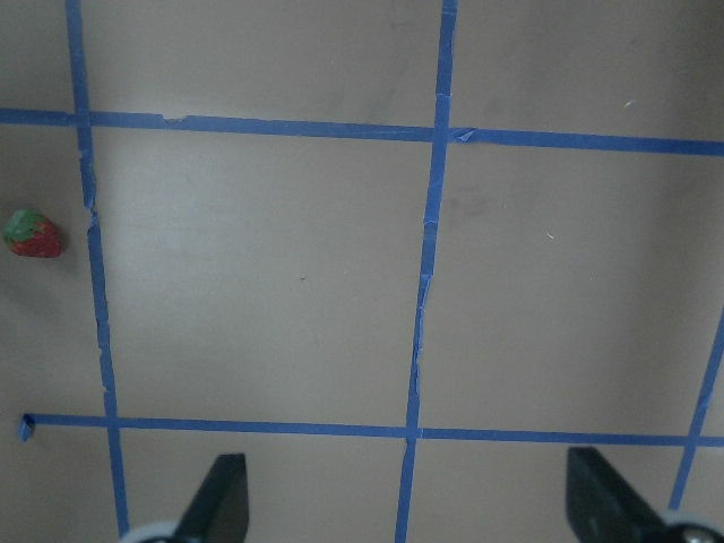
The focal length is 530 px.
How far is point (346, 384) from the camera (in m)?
0.416
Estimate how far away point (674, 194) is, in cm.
37.4
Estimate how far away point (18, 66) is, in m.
0.342
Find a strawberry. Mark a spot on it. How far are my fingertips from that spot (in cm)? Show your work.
Where the fingertips would meet: pixel (403, 462), depth ≈ 16.0 cm
Strawberry: pixel (31, 234), depth ≈ 34.8 cm
Ahead = object depth − fingertip depth = 34.8 − 16.0 = 18.8 cm
Right of the fingertips ≈ -23.4 cm
Down from the fingertips ≈ -8.4 cm
Total distance = √(ahead² + right² + down²) = √(18.8² + (-23.4)² + (-8.4)²) = 31.2 cm
